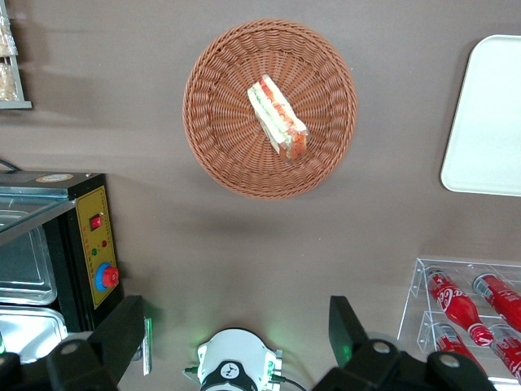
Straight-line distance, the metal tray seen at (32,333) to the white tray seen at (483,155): 94.3cm.
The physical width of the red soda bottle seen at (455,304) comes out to 5.1cm.
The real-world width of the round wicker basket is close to 29.0cm.
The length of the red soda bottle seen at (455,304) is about 16.0cm.
